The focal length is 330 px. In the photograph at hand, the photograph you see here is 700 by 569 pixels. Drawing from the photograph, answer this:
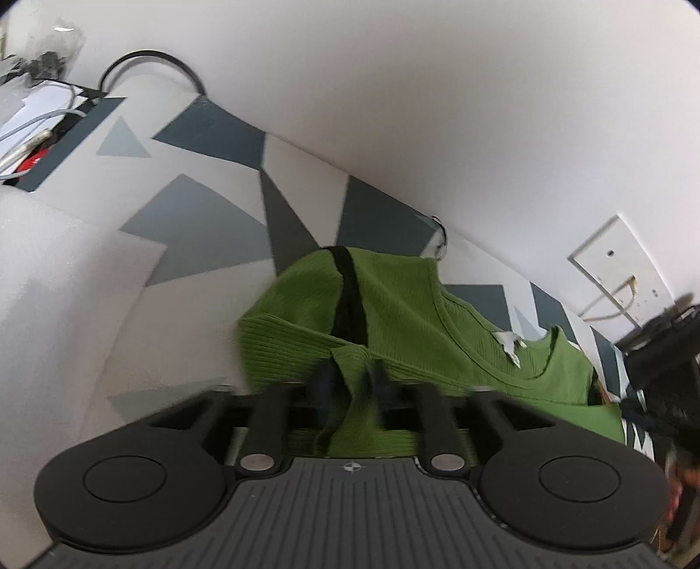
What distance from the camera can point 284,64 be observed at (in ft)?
0.775

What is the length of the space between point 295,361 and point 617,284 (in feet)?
1.552

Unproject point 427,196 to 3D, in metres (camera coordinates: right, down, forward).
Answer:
(0.081, -0.100, 0.327)

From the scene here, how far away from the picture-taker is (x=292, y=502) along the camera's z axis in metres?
0.049

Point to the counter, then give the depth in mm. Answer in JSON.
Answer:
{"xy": [209, 130], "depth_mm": 250}

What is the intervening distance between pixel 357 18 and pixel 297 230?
0.621ft

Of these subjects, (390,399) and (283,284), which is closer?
(390,399)

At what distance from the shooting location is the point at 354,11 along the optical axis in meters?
0.196

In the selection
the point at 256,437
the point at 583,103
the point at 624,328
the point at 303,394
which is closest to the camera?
the point at 256,437

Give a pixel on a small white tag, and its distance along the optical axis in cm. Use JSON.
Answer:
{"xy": [509, 344], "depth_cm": 27.8}

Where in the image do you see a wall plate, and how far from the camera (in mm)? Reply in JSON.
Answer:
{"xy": [621, 266], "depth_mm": 342}

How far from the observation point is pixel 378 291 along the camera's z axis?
21.6 cm

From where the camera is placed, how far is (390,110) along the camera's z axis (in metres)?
0.264

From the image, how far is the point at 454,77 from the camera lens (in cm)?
23.0

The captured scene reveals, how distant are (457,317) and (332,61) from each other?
0.243 metres

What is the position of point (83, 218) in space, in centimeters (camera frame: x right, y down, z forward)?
(-17.5, -4.8, 15.8)

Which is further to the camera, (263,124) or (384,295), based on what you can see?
(263,124)

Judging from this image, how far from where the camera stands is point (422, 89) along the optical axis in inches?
9.62

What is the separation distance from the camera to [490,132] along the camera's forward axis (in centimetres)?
26.3

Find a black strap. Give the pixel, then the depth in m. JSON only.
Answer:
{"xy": [350, 297], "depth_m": 0.200}

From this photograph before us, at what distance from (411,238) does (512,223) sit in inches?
5.41
